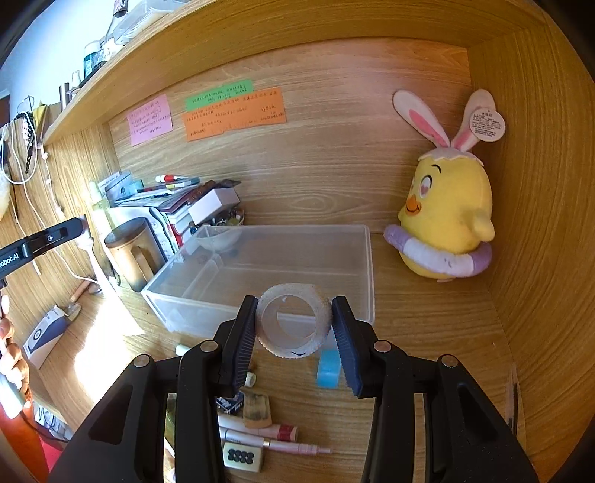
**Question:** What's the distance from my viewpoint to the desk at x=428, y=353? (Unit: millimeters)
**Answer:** I'd estimate 197 millimeters.

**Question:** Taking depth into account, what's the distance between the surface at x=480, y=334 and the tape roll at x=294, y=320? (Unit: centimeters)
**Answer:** The distance is about 23.6 centimeters.

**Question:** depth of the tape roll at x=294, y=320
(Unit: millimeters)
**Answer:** About 145 millimeters.

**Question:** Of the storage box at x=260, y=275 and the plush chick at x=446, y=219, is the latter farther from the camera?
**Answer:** No.

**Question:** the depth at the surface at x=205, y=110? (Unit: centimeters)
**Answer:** The surface at x=205, y=110 sits about 34.9 centimeters away.

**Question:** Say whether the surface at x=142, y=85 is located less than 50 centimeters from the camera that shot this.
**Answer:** Yes.

